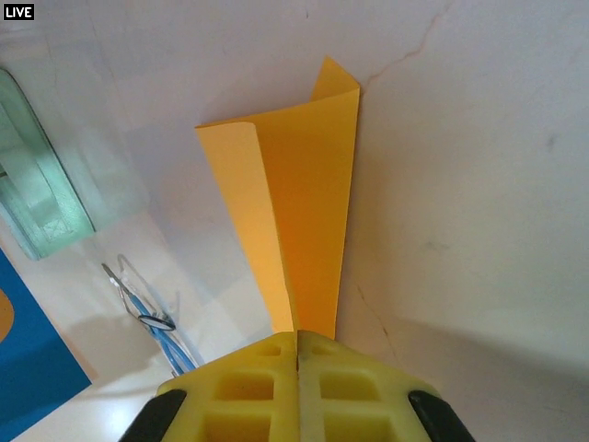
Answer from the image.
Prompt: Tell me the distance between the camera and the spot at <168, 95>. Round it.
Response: 16 cm

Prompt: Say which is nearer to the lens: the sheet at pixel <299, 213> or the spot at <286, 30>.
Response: the spot at <286, 30>

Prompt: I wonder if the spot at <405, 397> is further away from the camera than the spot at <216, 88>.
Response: no

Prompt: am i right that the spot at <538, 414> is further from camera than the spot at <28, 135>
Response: no

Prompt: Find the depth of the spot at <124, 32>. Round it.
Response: 16 cm

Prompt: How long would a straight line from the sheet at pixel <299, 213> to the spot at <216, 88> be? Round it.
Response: 6 cm

